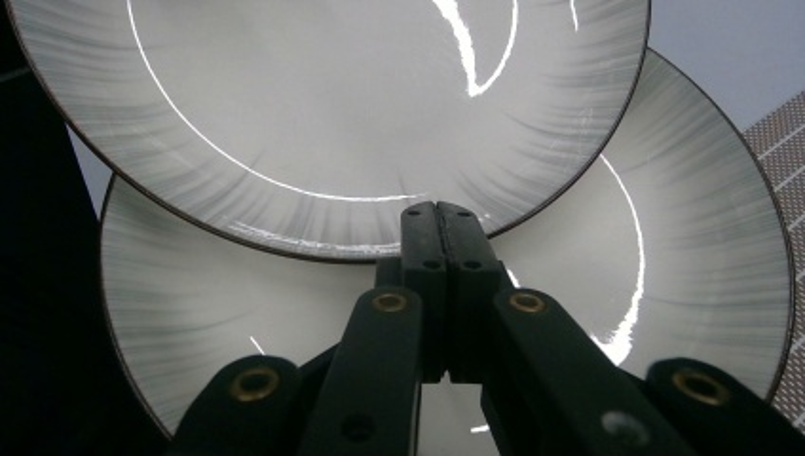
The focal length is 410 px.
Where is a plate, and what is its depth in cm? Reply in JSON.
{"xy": [295, 118], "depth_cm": 14.2}
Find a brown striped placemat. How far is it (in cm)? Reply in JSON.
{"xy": [775, 135], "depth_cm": 17.4}
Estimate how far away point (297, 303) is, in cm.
12.0
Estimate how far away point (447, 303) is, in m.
0.078
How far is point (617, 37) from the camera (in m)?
0.129
